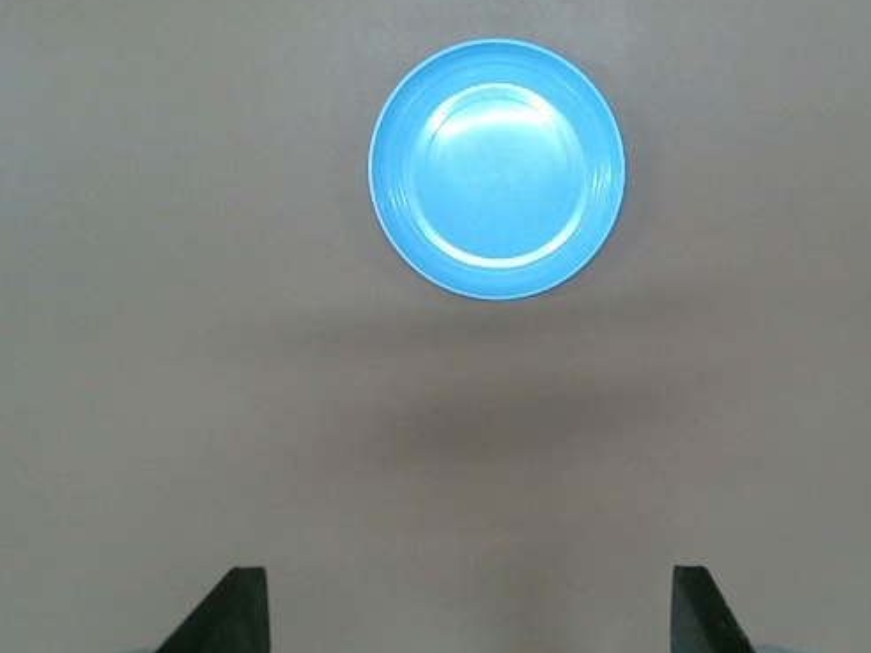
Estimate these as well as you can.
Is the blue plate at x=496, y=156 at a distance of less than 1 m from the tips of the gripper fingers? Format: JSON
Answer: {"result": true}
